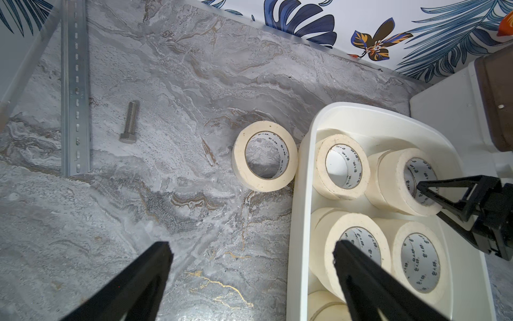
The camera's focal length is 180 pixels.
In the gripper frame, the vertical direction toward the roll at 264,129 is down.
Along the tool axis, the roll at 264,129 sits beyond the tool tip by 23.4 cm.
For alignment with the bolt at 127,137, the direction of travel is left.
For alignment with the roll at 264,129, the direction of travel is right.
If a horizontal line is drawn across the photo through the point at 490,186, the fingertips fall below it.
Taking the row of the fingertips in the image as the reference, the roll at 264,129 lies above it.
